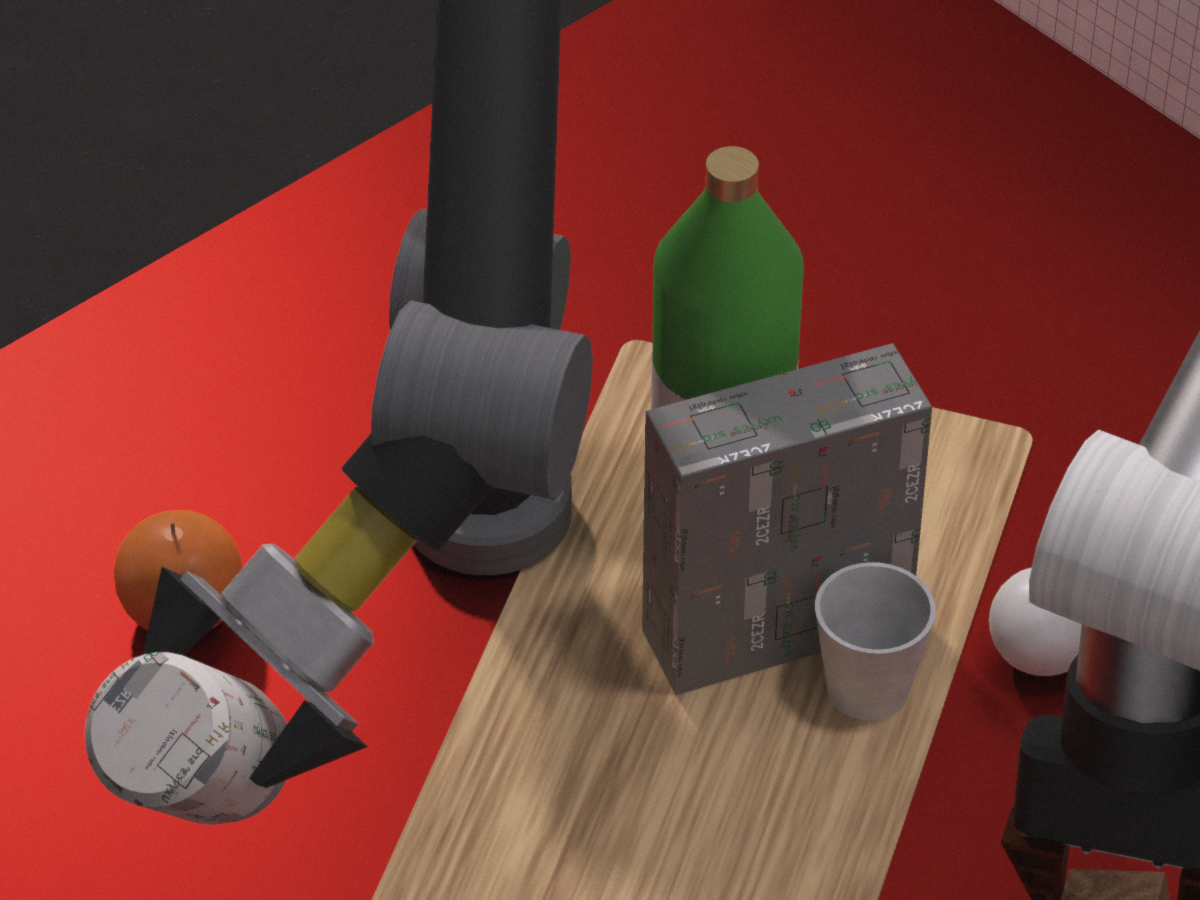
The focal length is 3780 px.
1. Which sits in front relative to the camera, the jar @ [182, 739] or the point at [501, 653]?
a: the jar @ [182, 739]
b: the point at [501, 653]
a
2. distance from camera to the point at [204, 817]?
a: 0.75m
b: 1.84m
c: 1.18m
b
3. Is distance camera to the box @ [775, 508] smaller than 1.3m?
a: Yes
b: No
b
